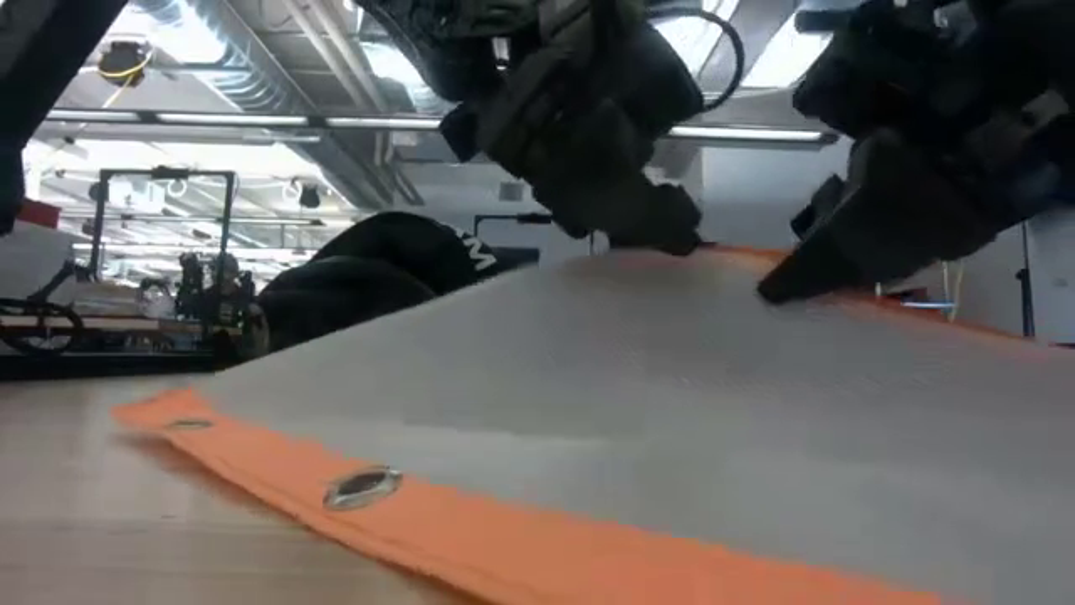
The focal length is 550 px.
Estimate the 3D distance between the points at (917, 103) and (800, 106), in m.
0.060
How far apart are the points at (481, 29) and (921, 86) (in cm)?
24.3
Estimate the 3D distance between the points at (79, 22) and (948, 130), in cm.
52.9
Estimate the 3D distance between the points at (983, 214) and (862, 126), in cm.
8.1
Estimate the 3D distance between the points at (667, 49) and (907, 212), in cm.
14.6
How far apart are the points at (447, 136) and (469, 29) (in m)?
0.070
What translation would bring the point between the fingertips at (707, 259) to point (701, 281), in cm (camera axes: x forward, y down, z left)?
2.8, 1.0, -0.5
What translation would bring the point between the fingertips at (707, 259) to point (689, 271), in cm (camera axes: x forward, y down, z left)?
3.1, 0.4, 0.0
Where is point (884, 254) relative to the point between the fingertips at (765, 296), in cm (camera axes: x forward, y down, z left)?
-1.8, -1.7, -4.2
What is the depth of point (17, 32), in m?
0.366
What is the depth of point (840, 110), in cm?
26.9
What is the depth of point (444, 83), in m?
0.384
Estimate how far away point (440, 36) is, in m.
0.347
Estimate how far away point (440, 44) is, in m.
0.355
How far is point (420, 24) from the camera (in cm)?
35.1
